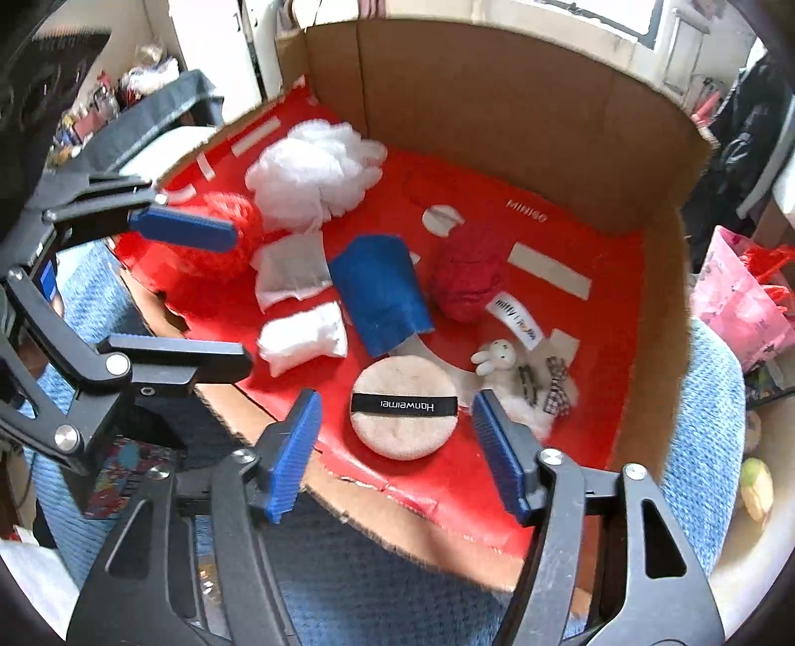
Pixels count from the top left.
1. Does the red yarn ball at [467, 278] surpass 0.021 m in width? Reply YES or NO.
YES
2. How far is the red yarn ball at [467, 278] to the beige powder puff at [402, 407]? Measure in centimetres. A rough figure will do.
~7 cm
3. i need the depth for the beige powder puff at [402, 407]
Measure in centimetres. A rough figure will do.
Roughly 14 cm from the viewpoint.
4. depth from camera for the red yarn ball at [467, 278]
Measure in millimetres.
Estimated at 159 mm.
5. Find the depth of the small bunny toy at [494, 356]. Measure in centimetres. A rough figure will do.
Maybe 15 cm.
